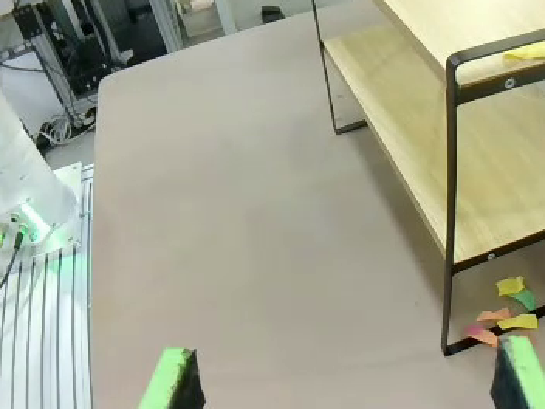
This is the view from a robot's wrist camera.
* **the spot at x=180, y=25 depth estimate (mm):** 2963
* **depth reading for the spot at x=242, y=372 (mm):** 607
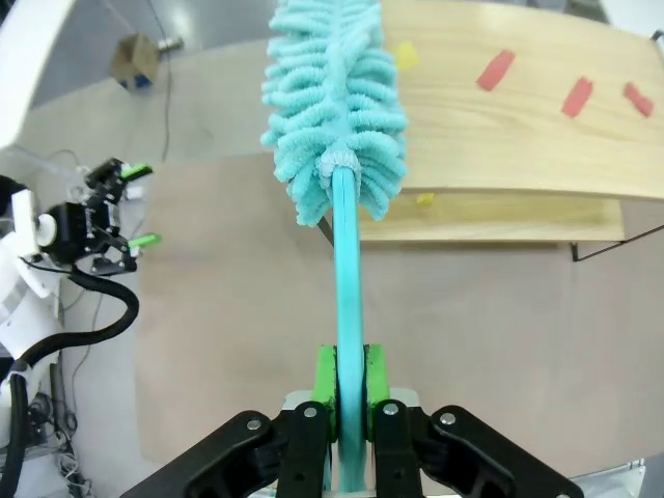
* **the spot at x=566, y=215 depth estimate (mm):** 414
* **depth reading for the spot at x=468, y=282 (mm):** 576
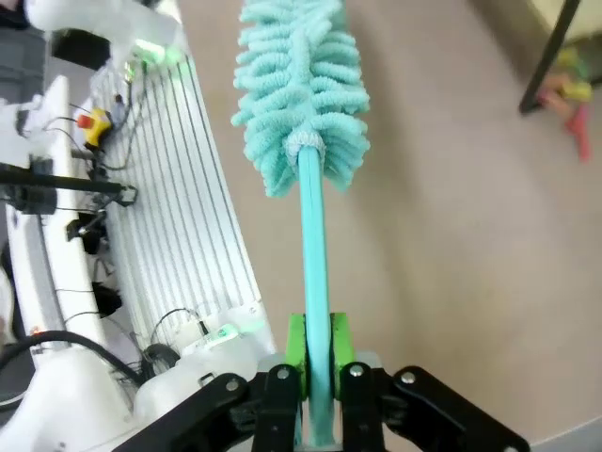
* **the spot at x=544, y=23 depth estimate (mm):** 289
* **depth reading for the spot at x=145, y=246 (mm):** 750
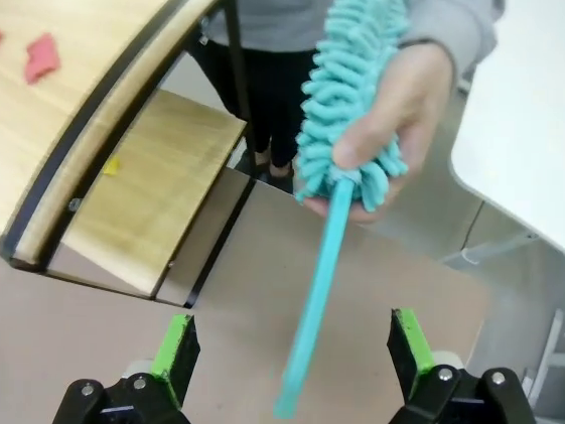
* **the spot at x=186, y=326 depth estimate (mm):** 124
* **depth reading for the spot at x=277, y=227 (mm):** 504
